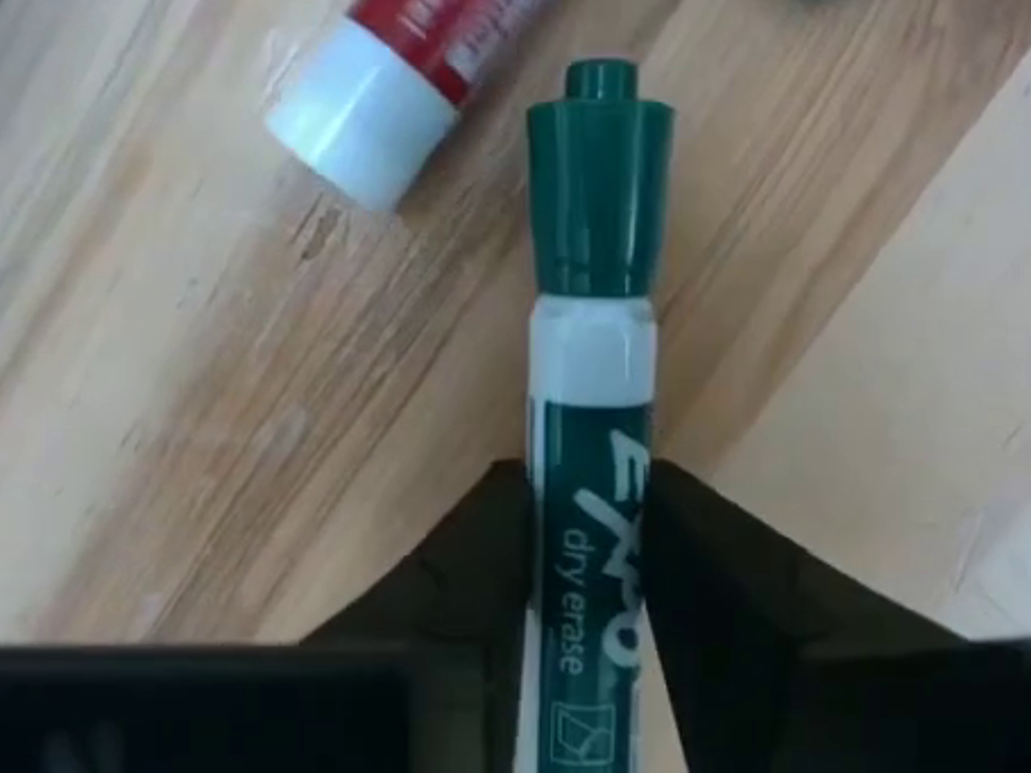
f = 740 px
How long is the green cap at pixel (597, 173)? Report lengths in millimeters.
About 26 mm.
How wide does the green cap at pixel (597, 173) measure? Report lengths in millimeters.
16 mm, roughly.
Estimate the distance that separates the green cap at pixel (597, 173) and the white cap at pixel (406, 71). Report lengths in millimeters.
25 mm
